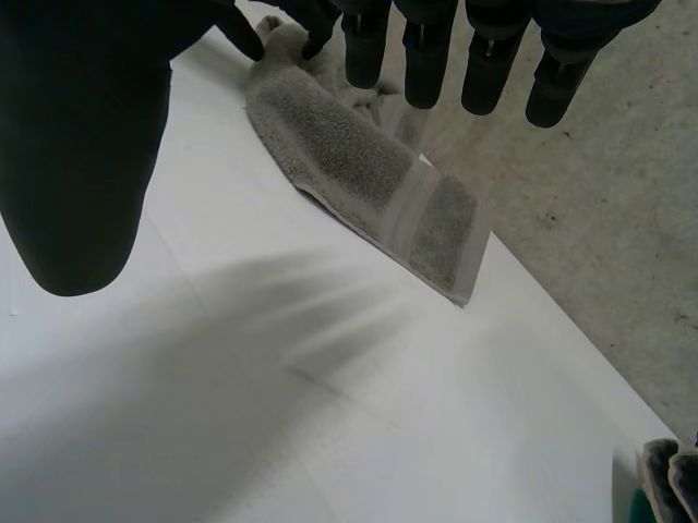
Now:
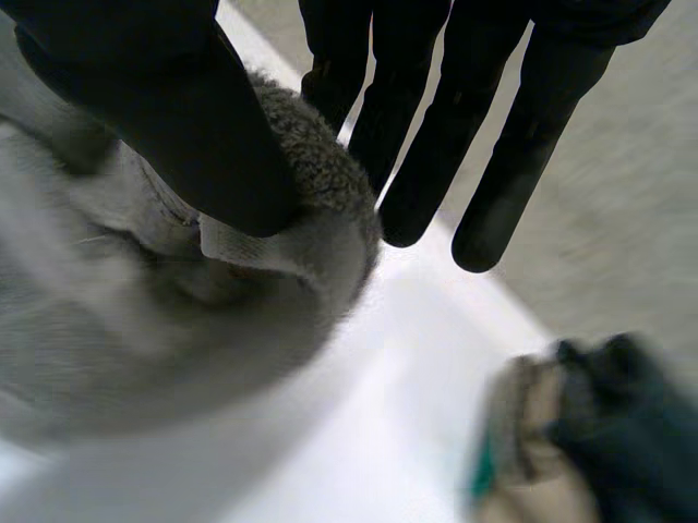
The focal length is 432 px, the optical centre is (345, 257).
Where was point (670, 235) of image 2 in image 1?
out of view
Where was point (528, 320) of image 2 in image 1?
[628, 392]
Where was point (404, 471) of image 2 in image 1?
out of view
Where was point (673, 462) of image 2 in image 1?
out of view
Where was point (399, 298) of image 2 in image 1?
[501, 352]
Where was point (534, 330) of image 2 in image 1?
[638, 405]
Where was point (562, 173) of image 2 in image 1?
[678, 226]
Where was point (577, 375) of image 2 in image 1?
out of view
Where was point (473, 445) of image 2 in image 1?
out of view
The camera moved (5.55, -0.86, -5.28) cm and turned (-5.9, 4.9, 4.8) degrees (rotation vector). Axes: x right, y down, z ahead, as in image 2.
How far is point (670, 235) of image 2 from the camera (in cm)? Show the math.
Match in image 1: out of view, so can't triangulate
Estimated depth: about 57.4 cm
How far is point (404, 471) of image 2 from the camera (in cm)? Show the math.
Match in image 1: out of view, so can't triangulate
Estimated depth: about 30.9 cm
